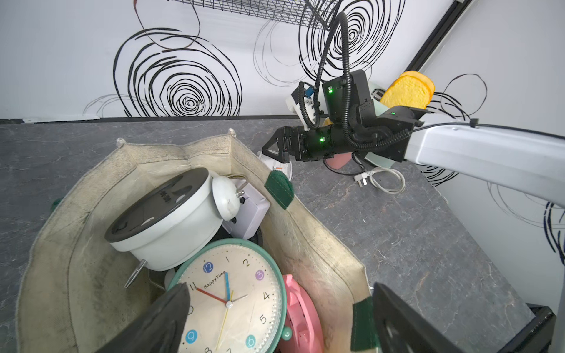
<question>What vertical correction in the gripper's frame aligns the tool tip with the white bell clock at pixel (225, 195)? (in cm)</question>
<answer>2.3 cm down.</answer>
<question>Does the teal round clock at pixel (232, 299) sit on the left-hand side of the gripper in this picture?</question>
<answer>Yes.</answer>
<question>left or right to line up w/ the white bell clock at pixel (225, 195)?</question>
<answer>Left.</answer>
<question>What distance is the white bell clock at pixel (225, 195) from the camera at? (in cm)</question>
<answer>21.2 cm.</answer>
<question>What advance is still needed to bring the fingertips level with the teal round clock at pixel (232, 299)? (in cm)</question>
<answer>7.1 cm.</answer>
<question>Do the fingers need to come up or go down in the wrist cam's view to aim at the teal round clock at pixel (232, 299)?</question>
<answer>Down.</answer>
